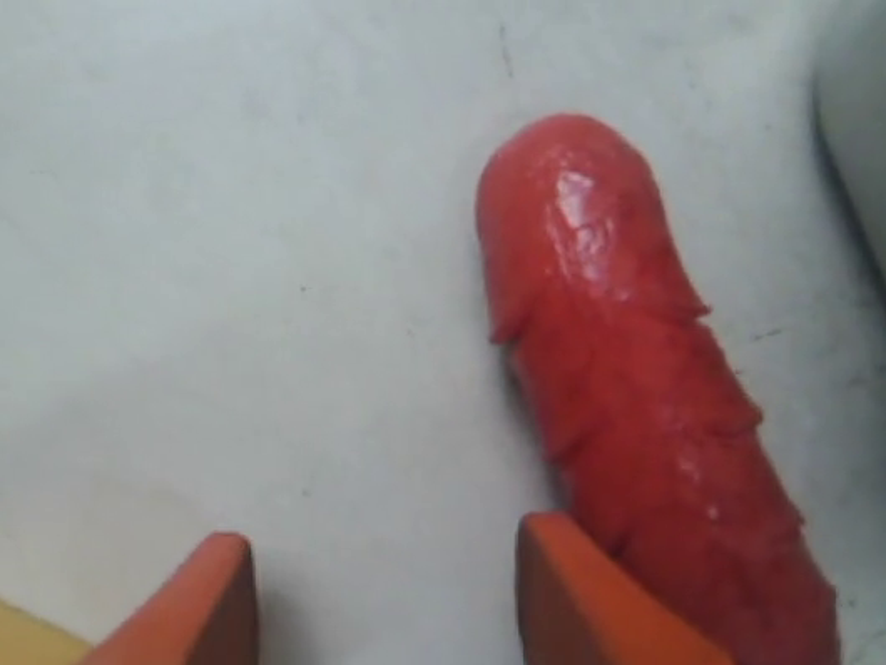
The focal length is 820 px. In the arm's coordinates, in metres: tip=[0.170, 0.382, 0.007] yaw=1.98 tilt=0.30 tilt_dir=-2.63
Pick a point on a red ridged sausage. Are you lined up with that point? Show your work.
Red ridged sausage: pixel (646, 416)
Where the gripper would land: (396, 559)
Offset right in the picture ≈ 0.031 m
Offset up in the picture ≈ 0.028 m
Picture right, in the arm's axes = (cos(yaw), sin(yaw)) = (cos(1.98), sin(1.98)) = (-0.398, 0.917)
Picture up, in the arm's axes = (-sin(yaw), cos(yaw)) = (-0.917, -0.398)
Move = offset right × picture right + offset up × picture up = 0.031 × (-0.398, 0.917) + 0.028 × (-0.917, -0.398) = (-0.038, 0.017) m
Target = tip + move = (0.170, 0.382) + (-0.038, 0.017) = (0.132, 0.399) m
Distance to move = √((-0.038)² + 0.017²) = 0.042 m
Lined up (within 0.02 m)? 0.042 ≥ 0.02, so no
